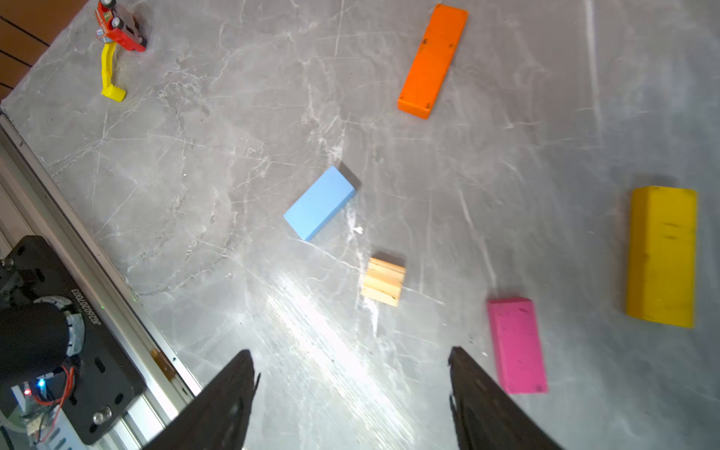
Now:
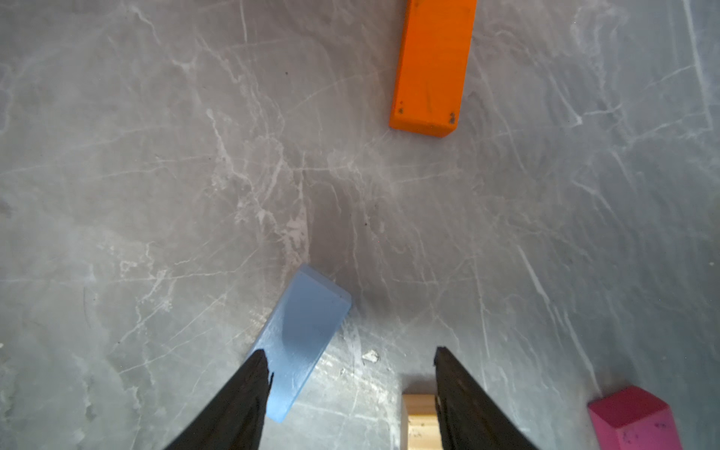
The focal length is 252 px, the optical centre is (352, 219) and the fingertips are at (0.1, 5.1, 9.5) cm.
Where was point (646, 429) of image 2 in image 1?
[513, 310]
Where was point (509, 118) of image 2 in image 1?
[467, 116]
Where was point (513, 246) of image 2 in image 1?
[456, 188]
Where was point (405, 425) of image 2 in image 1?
[368, 275]
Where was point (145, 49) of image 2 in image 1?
[288, 52]
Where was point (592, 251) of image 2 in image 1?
[506, 204]
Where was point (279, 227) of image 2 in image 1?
[328, 148]
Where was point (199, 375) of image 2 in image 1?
[268, 215]
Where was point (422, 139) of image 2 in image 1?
[414, 118]
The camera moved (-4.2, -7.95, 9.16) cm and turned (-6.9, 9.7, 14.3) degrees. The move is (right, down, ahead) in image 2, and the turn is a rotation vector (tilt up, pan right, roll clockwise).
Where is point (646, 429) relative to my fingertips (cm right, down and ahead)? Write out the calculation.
In image 1: (513, 310)
Lens distortion: small
With the camera's turn undone = (513, 310) rotated by (6.9, -9.7, -14.3) degrees = (467, 238)
Parallax in y = 238 - 429 = -191 px
Pixels from centre = 238 - 219 = 19 px
Depth = (focal length · move down - pixels from centre · move ahead) / parallax = (252 · (-7.95) - 19 · 9.16) / (-191) = (-2003.4 - 174.04) / (-191) = -2177.44 / (-191) = 11.4 cm
Right of the camera ≈ 13.3 cm
Down from the camera ≈ 8.9 cm
From the fingertips = (right, down, depth) - fingertips = (13.3, 8.9, 11.4) - (0.1, 5.1, 9.5) = (13.2, 3.8, 1.9) cm
Would the fingertips close on that exact spot? no
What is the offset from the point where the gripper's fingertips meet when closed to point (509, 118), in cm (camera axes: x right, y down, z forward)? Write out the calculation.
In image 1: (467, 116)
Lens distortion: small
With the camera's turn undone = (467, 116) rotated by (6.9, -9.7, -14.3) degrees = (392, 65)
Parallax in x = 392 - 509 = -117 px
Pixels from centre = 392 - 352 = 40 px
Depth = (focal length · move right - pixels from centre · move ahead) / parallax = (252 · (-4.2) - 40 · 9.16) / (-117) = (-1058.4 - 366.4) / (-117) = -1424.8 / (-117) = 12.2 cm
Right of the camera ≈ 7.6 cm
Down from the camera ≈ -4.6 cm
From the fingertips = (right, down, depth) - fingertips = (7.6, -4.6, 12.2) - (0.1, 5.1, 9.5) = (7.5, -9.7, 2.7) cm
Would the fingertips close on that exact spot? no
